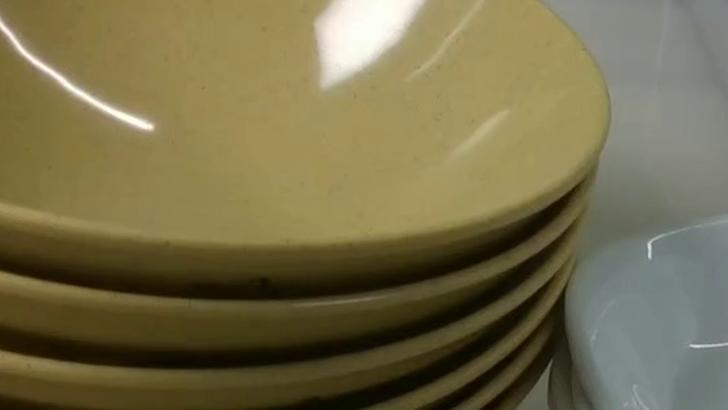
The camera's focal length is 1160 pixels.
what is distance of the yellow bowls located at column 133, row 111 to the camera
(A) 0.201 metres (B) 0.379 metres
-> B
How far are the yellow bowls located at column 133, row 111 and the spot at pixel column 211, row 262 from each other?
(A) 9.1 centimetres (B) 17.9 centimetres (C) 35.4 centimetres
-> B
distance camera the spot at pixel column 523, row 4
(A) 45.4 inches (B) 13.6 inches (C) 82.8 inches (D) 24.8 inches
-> B
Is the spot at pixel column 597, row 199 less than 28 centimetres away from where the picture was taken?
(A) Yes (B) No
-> B
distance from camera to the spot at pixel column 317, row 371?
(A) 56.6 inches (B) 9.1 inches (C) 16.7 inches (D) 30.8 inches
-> B
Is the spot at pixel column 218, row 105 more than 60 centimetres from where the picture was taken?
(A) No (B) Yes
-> A
